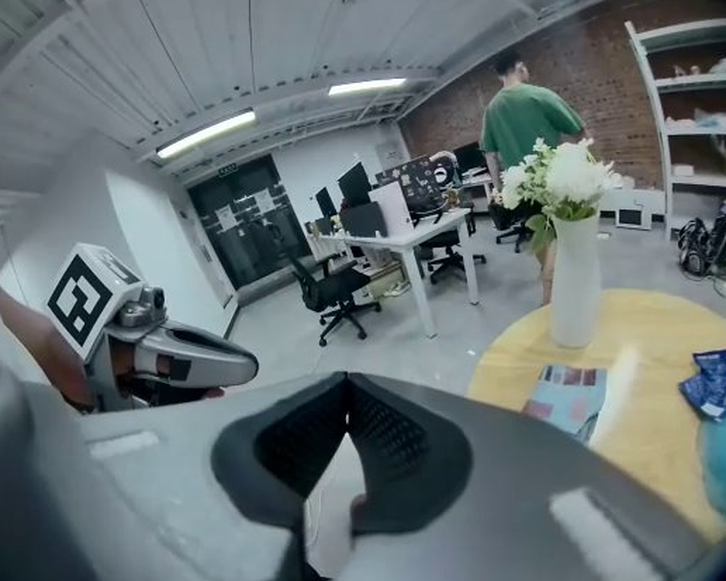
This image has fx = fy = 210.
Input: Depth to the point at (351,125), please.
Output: ~3.93 m
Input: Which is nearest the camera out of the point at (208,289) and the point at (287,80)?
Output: The point at (287,80)
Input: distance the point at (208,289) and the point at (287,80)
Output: ~3.19 m
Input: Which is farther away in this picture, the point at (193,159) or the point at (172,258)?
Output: The point at (193,159)
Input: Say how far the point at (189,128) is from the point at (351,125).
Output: ~3.41 m
